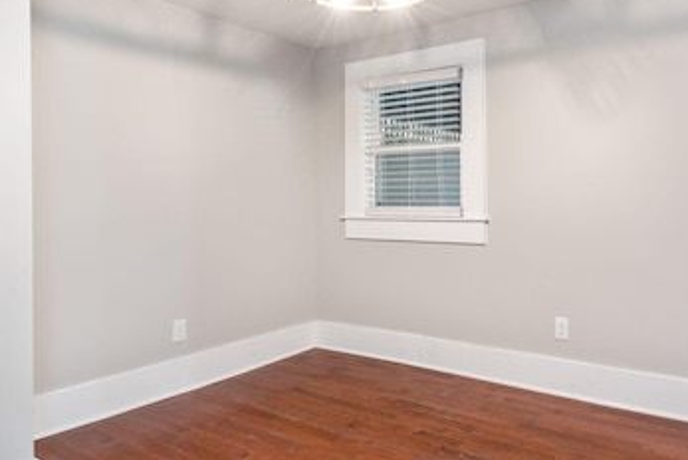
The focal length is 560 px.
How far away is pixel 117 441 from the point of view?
277cm

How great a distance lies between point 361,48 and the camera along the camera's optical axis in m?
3.97

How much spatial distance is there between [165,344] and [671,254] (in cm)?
281

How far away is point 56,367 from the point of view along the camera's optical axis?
9.63 ft

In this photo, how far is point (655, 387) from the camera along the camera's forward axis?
2.73 m

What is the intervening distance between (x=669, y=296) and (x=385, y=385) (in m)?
1.67

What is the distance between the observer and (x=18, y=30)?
82.9 inches

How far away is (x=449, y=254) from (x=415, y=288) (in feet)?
1.14

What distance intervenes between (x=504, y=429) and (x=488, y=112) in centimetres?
184

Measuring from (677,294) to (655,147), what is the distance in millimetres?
759

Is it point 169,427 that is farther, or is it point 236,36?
point 236,36

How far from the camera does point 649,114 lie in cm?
272

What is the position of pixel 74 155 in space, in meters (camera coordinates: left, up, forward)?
(1.32, 0.38, 2.99)

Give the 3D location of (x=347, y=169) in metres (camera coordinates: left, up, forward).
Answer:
(-0.05, 0.44, 4.06)

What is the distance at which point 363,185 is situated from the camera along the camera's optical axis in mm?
4025

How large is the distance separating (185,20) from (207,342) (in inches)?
76.1

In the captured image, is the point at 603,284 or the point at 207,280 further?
the point at 207,280

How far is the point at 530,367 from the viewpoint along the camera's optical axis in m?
3.20

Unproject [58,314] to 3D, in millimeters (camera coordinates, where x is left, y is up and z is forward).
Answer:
(1370, -409, 2951)

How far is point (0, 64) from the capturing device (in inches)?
81.8

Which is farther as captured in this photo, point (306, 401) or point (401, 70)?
point (401, 70)
